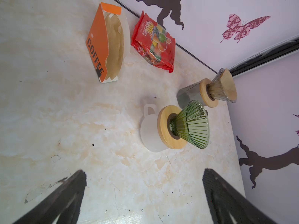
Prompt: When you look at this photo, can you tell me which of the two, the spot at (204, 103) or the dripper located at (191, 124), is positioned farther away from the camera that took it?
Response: the spot at (204, 103)

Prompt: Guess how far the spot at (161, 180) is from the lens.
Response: about 369 mm

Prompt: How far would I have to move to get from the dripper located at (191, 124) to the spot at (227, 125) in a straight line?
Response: about 544 mm

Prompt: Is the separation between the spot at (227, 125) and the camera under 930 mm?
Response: yes

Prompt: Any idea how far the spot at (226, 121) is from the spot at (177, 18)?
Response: about 557 mm

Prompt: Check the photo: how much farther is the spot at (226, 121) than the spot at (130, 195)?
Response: about 414 mm

